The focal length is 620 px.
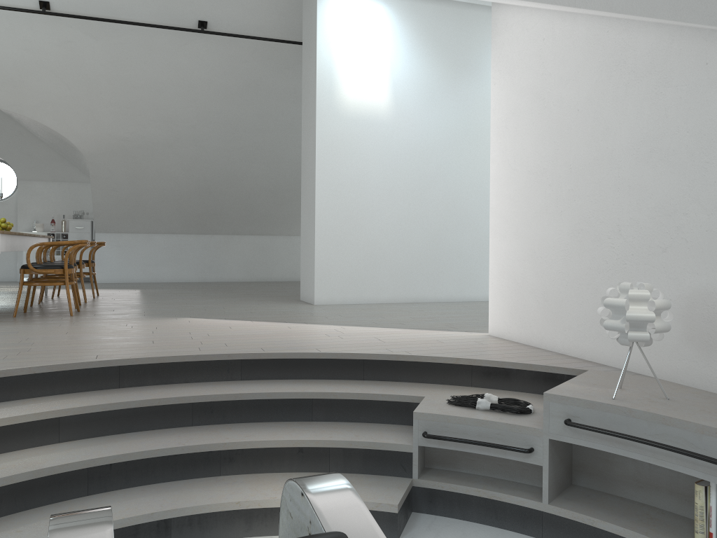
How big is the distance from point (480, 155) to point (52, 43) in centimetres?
575

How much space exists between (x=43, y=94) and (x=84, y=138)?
3.06ft

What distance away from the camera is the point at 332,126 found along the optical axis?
24.2 feet

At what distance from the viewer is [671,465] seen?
251 centimetres

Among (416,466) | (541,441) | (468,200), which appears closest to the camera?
(541,441)

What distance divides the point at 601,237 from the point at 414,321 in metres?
2.39

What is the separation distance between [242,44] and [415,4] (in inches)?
98.2

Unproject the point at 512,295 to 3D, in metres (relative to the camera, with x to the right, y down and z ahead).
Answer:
(1.13, 0.33, 4.57)

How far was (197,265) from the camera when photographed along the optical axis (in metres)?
11.8

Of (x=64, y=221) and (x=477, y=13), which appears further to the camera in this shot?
(x=64, y=221)

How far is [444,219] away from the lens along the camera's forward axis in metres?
7.87

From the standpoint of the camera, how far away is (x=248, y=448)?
10.7 ft

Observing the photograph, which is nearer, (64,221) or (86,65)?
(86,65)

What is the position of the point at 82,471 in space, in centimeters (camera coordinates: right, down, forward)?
(-131, 105, 294)

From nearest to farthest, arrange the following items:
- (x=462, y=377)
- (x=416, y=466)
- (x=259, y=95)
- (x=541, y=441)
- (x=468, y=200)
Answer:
(x=541, y=441) → (x=416, y=466) → (x=462, y=377) → (x=468, y=200) → (x=259, y=95)

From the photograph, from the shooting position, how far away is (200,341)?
440 centimetres

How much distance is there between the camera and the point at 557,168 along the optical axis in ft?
13.4

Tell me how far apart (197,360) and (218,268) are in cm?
828

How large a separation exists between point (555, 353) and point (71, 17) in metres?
7.00

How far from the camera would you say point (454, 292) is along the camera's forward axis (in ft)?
26.0

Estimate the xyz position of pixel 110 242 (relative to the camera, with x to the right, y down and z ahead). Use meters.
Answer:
(-4.52, -0.14, 11.33)

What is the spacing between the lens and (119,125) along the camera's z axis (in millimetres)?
9365

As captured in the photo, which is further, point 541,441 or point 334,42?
point 334,42
